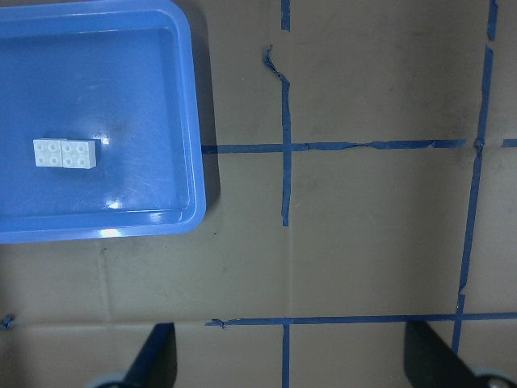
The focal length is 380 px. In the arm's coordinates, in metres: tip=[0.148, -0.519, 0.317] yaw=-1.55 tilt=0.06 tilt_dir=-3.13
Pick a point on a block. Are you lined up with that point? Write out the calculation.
Block: at (77, 153)
Spot straight below the gripper: (270, 196)
Error right in the image ≈ -0.229 m
Error up in the image ≈ 0.060 m
Image right, in the arm's axes = (cos(yaw), sin(yaw)) = (cos(-1.55), sin(-1.55)) = (0.021, -1.000)
Image up, in the arm's axes = (-sin(yaw), cos(yaw)) = (1.000, 0.021)
Move = error right * image right + error up * image up = -0.229 * (0.021, -1.000) + 0.060 * (1.000, 0.021) = (0.055, 0.230) m
New position = tip + move = (0.148, -0.519) + (0.055, 0.230) = (0.203, -0.289) m
Distance to move = sqrt(0.055^2 + 0.230^2) = 0.236 m
Lined up (within 0.02 m)? 0.236 >= 0.02, so no
